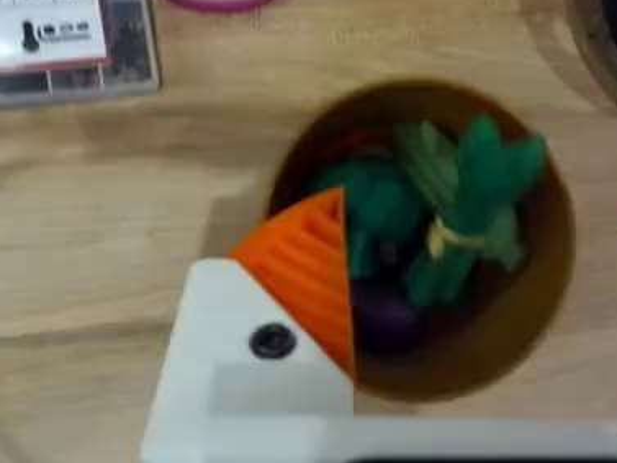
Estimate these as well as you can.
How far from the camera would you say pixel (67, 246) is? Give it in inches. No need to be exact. I'd estimate 13 in.
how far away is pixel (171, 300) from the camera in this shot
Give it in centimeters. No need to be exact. It's 34 cm away.
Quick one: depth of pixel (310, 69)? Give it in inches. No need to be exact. 14 in, roughly.
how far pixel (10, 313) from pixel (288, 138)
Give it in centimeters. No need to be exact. 18 cm
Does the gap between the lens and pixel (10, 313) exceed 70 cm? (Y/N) N
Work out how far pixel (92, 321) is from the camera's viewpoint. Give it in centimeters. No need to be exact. Its depth is about 33 cm.
